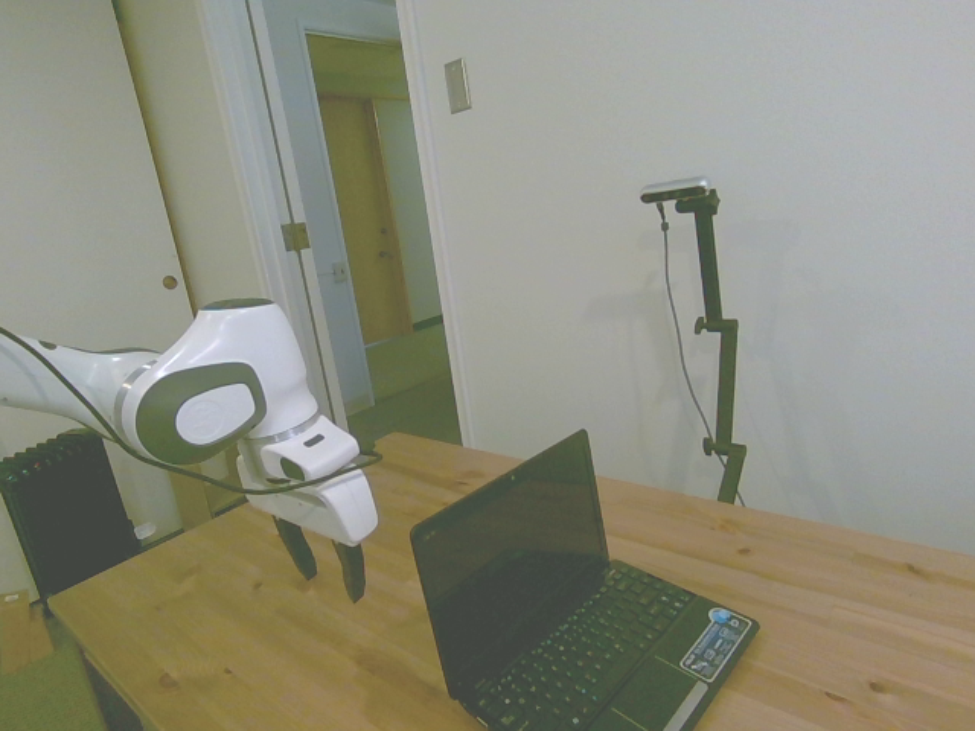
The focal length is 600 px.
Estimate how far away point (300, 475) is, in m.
0.58
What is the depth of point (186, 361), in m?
0.52
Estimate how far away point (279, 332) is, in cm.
58.1
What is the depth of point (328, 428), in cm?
62.2
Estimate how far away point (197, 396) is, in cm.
50.8
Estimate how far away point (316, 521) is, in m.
0.63
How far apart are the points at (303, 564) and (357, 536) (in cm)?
16.4
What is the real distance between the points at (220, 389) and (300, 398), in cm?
9.6
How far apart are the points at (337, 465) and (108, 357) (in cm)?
24.3
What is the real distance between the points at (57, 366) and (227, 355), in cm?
14.7
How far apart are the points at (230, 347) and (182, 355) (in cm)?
4.1
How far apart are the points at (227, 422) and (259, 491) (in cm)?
18.3
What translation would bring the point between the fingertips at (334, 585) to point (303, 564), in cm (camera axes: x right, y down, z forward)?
-3.9, -2.1, 1.2
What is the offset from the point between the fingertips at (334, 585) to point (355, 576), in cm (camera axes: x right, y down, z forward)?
3.5, -2.6, -4.4
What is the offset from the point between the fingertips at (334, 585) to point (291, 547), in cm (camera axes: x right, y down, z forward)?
-5.1, -4.3, 0.4
